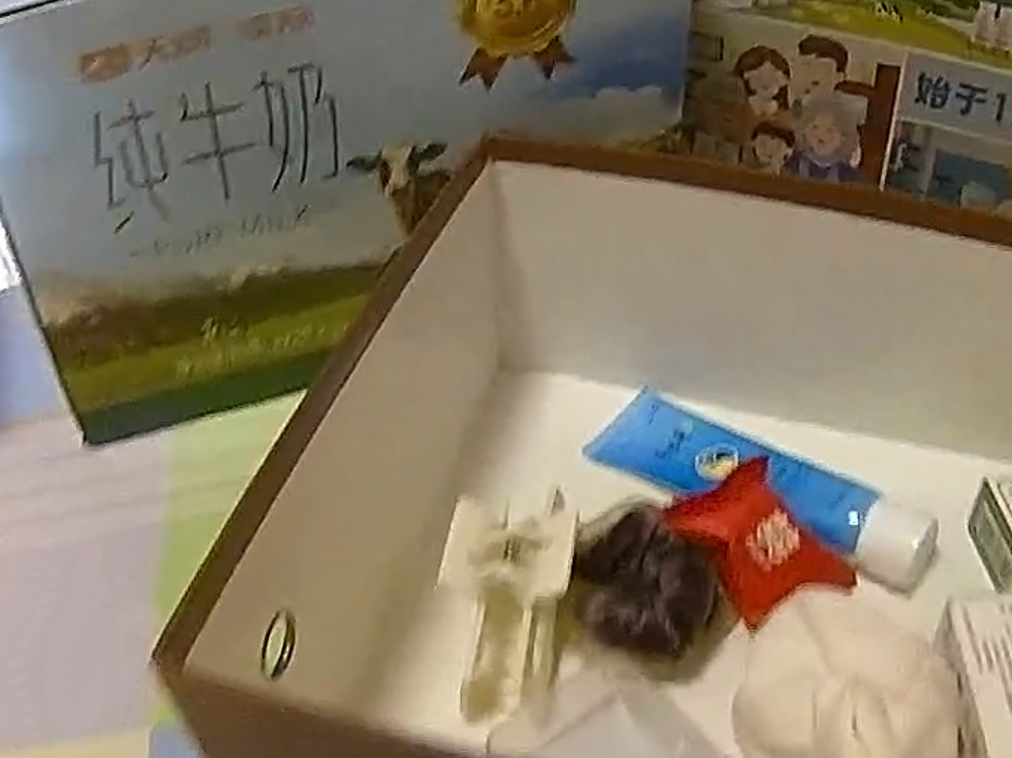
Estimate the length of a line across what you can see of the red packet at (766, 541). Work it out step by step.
Actual span ~ 3.3 cm
Edges: (721, 577), (795, 519)
Apparent span = sqrt((795 - 721)**2 + (577 - 519)**2) = 94 px
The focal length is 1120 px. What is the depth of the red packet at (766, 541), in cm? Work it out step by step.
Distance from the camera = focal length * actual span / apparent span = 1120 * 3.3 / 94 = 39.3 cm
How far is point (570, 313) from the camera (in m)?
0.45
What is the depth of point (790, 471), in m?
0.43
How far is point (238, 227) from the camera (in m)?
0.39
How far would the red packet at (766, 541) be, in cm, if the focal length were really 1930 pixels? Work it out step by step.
Distance from the camera = focal length * actual span / apparent span = 1930 * 3.3 / 94 = 67.8 cm
